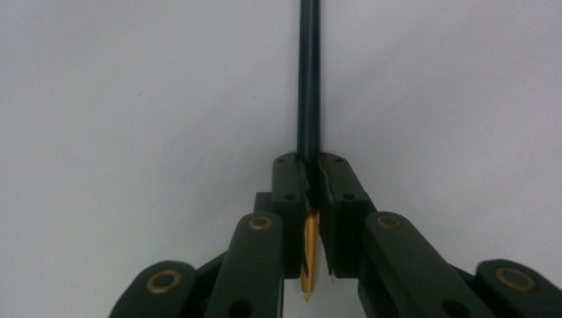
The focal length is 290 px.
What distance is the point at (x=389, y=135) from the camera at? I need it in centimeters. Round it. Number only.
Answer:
11
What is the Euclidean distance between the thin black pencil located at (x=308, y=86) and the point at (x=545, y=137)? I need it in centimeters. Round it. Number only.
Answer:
9
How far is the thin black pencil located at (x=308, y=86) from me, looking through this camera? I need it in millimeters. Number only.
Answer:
101
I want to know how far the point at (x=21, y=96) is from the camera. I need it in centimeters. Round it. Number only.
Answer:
10
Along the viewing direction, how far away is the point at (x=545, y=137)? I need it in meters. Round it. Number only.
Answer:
0.11
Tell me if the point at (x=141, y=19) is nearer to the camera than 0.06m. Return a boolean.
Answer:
False
